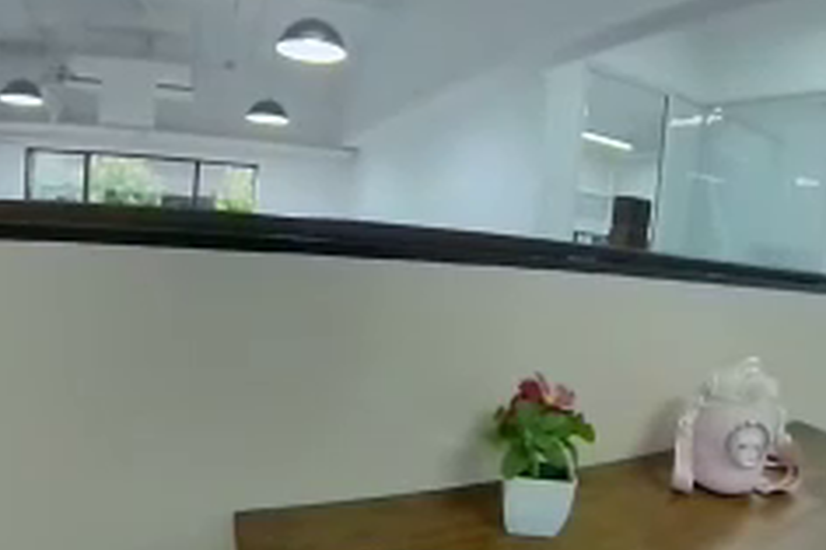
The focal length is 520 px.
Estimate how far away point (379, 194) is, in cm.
512.4
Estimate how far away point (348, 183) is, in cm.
533.6
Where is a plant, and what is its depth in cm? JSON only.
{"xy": [540, 425], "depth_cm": 47.8}
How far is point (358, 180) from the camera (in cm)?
531.1
